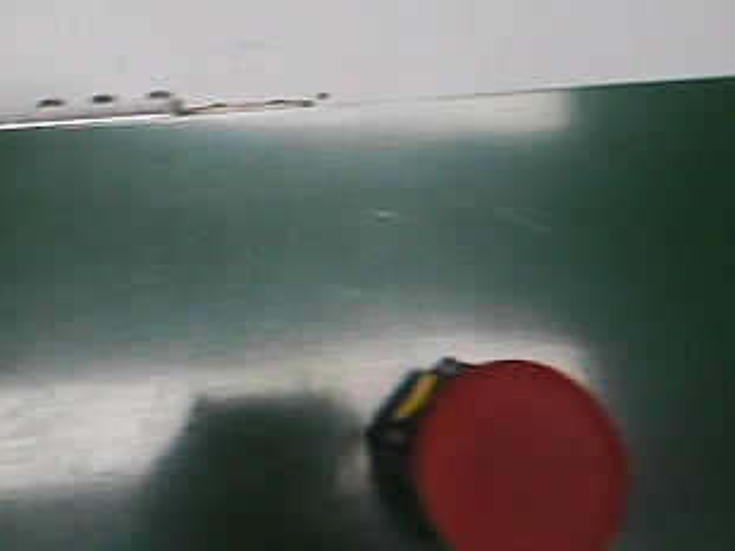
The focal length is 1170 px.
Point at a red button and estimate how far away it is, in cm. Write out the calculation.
Position in the image: (521, 466)
Opposite edges: (423, 421), (619, 519)
Size in the image = √((619 - 423)² + (519 - 421)²) = 219 px
Actual size ≈ 3.7 cm
Distance = focal length · actual size / size in the image = 1170 · 3.7 / 219 = 19.8 cm
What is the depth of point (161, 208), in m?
0.29
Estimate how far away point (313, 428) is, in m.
0.28
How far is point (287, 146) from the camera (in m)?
0.30
